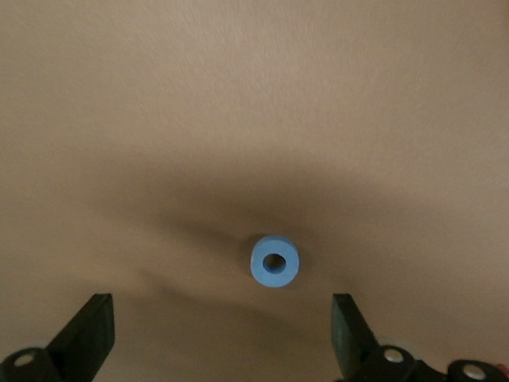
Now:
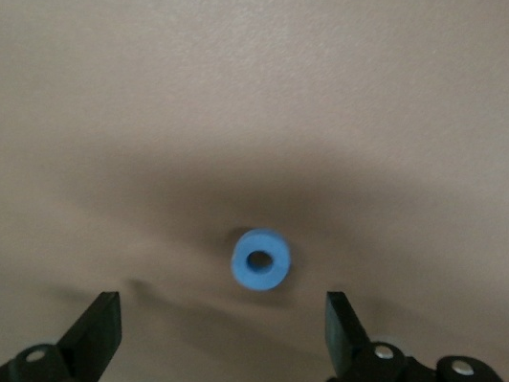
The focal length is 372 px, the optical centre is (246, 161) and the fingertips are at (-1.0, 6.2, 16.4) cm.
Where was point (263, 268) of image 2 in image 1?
[277, 268]
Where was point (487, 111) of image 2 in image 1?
[463, 136]
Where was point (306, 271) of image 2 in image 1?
[313, 270]
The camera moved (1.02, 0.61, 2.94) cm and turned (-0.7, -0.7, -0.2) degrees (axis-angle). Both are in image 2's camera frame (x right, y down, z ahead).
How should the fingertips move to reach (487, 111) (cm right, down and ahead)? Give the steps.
Match in image 1: (463, 136)
Lens distortion: small
With the camera's turn undone = (463, 136) rotated by (0.7, 0.7, 0.2) degrees = (469, 132)
Shift in y = 132 - 111 = 21 px
Pixels from centre = 132 - 161 = -29 px
Depth = (focal length * move down - pixels from centre * move ahead) / shift = (372 * 0.61 - (-29) * 2.94) / 21 = (226.92 - (-85.26)) / 21 = 312.18 / 21 = 14.9 cm
Right of the camera = (x - centre x) * depth / focal length = (487 - 246) * 14.9 / 372 = 9.7 cm
Down from the camera = (y - centre y) * depth / focal length = (111 - 161) * 14.9 / 372 = -2.0 cm
Offset = (right, down, depth) - fingertips = (9.7, -2.0, 14.9) - (-1.0, 6.2, 16.4) = (10.7, -8.2, -1.5) cm
Would the fingertips close on that exact spot? no
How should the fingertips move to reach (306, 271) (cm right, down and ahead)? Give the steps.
Match in image 1: (313, 270)
Lens distortion: small
With the camera's turn undone = (313, 270) rotated by (0.7, 0.7, 0.2) degrees = (317, 266)
Shift in x = 317 - 306 = 11 px
Pixels from centre = 317 - 246 = 71 px
Depth = (focal length * move right - pixels from centre * move ahead) / shift = (372 * 1.02 - 71 * 2.94) / 11 = (379.44 - 208.74) / 11 = 170.7 / 11 = 15.5 cm
Right of the camera = (x - centre x) * depth / focal length = (306 - 246) * 15.5 / 372 = 2.5 cm
Down from the camera = (y - centre y) * depth / focal length = (271 - 161) * 15.5 / 372 = 4.6 cm
Offset = (right, down, depth) - fingertips = (2.5, 4.6, 15.5) - (-1.0, 6.2, 16.4) = (3.5, -1.6, -0.9) cm
Would the fingertips close on that exact spot? maybe
